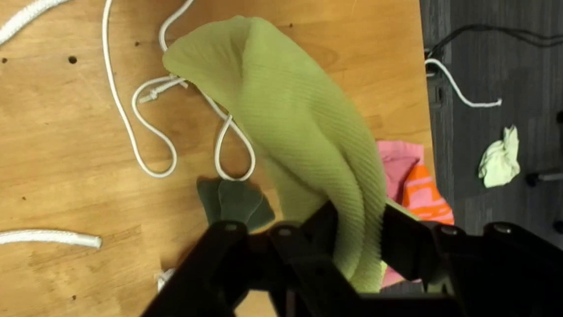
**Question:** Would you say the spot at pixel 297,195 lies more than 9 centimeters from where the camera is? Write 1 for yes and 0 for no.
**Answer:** 1

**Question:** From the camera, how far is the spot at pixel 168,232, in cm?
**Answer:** 51.0 centimeters

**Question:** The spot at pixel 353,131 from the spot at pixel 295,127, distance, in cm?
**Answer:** 2.5 centimeters

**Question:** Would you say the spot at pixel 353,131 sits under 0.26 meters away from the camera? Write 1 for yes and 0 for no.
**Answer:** 1

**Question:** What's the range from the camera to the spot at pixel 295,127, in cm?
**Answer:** 15.9 centimeters

